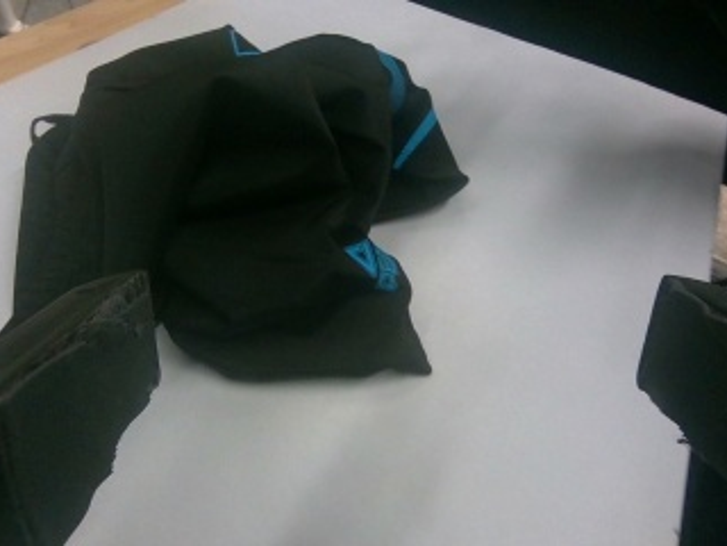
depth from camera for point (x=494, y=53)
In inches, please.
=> 18.5
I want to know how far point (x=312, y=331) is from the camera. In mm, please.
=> 235
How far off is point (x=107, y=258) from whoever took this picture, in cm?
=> 20.9
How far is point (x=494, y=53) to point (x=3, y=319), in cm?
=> 44.6
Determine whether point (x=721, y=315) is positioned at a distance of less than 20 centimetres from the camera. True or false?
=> True
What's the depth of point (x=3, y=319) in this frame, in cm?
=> 23.5
